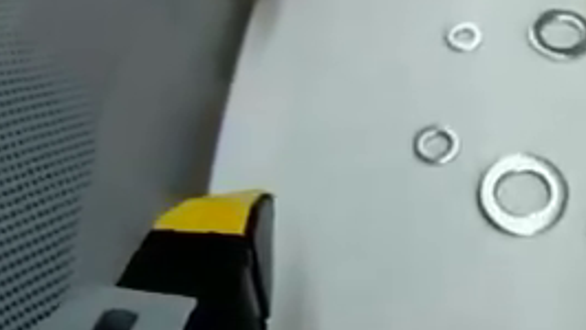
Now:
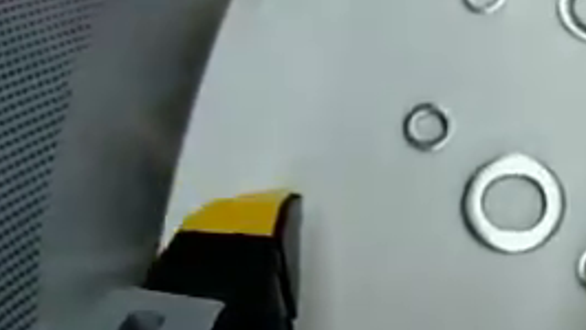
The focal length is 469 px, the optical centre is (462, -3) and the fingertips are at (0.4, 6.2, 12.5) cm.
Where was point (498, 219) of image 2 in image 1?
[511, 208]
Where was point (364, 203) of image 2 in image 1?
[388, 214]
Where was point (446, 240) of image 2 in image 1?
[465, 233]
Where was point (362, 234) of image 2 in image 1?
[390, 240]
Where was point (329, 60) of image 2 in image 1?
[336, 104]
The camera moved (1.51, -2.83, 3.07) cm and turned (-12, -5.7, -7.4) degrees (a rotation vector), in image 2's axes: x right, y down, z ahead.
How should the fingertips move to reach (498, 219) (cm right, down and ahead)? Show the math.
Same point in image 1: (511, 208)
Lens distortion: large, but it has little effect on this depth
Without the rotation = (511, 208) rotated by (12, 5.7, 7.4) degrees = (534, 108)
Disparity in y = 108 - 219 = -111 px
Pixels from centre = 108 - (-3) = 111 px
Depth = (focal length * move down - pixels from centre * move ahead) / disparity = (469 * (-2.83) - 111 * 3.07) / (-111) = (-1327.27 - 340.77) / (-111) = -1668.04 / (-111) = 15.0 cm
Right of the camera: about 1.2 cm
Down from the camera: about 7.7 cm
Offset = (right, down, depth) - fingertips = (1.2, 7.7, 15.0) - (0.4, 6.2, 12.5) = (0.8, 1.5, 2.5) cm
Between the fingers? no
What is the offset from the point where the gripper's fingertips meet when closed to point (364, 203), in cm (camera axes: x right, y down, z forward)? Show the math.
Same point in image 1: (388, 214)
Lens distortion: large, but it has little effect on this depth
Without the rotation = (388, 214) rotated by (12, 5.7, 7.4) degrees = (420, 95)
Disparity in y = 95 - 203 = -108 px
Pixels from centre = 95 - (-3) = 98 px
Depth = (focal length * move down - pixels from centre * move ahead) / disparity = (469 * (-2.83) - 98 * 3.07) / (-108) = (-1327.27 - 300.86) / (-108) = -1628.13 / (-108) = 15.1 cm
Right of the camera: about -3.5 cm
Down from the camera: about 7.2 cm
Offset = (right, down, depth) - fingertips = (-3.5, 7.2, 15.1) - (0.4, 6.2, 12.5) = (-3.9, 1.0, 2.6) cm
Between the fingers? no
